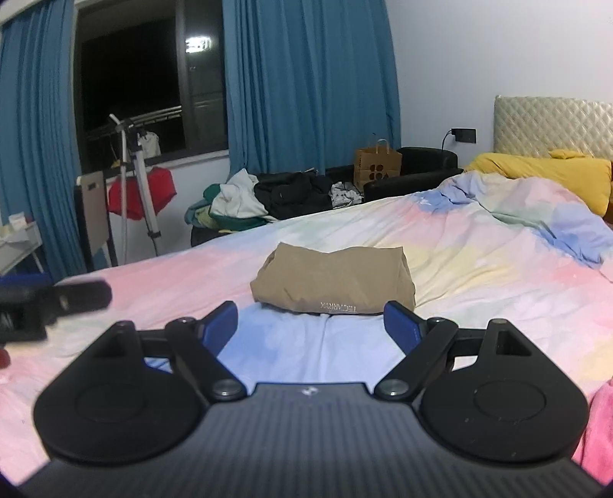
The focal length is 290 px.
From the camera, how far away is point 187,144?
183.0cm

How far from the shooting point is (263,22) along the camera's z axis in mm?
1468

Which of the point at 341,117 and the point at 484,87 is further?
the point at 341,117

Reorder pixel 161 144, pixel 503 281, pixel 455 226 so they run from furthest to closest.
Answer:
pixel 161 144 → pixel 455 226 → pixel 503 281

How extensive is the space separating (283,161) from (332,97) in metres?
0.565

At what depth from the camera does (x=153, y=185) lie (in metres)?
1.376

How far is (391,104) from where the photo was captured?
1816 mm

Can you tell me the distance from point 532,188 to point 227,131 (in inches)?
73.07

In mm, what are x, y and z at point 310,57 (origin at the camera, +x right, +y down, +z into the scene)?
(-2, -1231, 1603)

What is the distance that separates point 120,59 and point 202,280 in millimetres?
2131

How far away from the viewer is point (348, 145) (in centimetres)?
188.1

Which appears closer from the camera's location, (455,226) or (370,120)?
(455,226)

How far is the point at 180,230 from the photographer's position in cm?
184.0

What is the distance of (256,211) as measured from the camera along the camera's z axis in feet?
4.449

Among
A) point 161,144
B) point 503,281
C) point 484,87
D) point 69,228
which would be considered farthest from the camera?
point 161,144

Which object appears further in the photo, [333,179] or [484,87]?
[333,179]

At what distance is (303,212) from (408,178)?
1.754 feet

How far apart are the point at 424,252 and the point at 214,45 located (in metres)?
2.015

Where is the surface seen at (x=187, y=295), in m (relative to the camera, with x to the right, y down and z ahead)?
(-0.246, 0.104, 0.526)

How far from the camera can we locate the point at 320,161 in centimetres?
185.8

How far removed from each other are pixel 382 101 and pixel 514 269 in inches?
69.54

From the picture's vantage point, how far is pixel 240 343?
387 mm

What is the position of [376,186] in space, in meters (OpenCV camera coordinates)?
(0.298, -0.258, 1.259)
